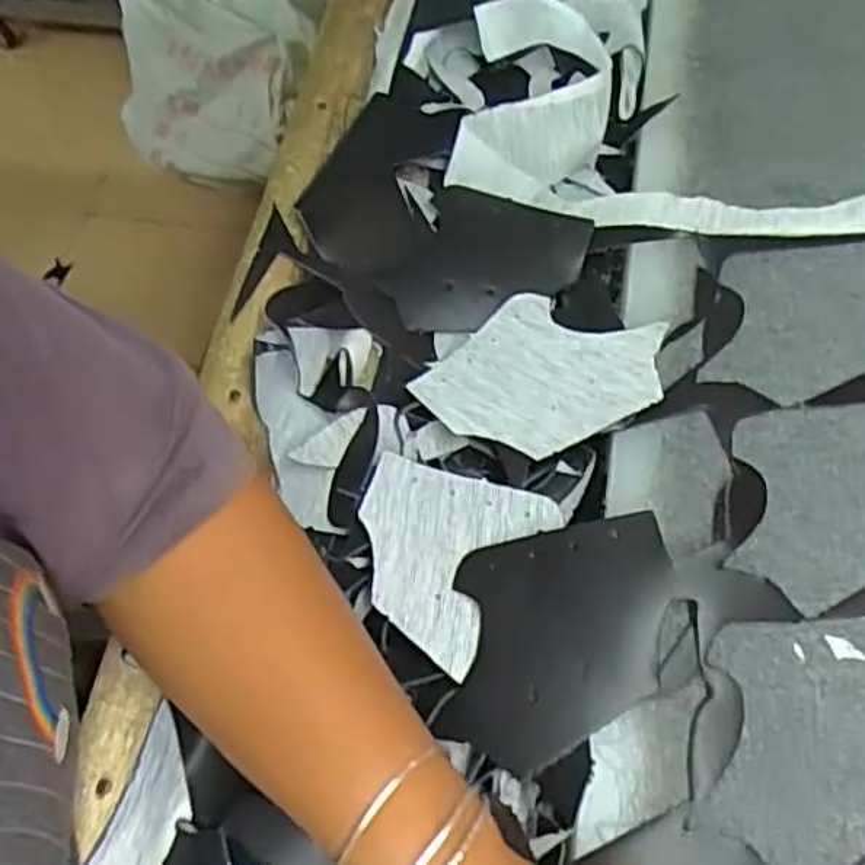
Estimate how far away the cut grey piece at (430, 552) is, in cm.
43.0
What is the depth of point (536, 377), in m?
0.471
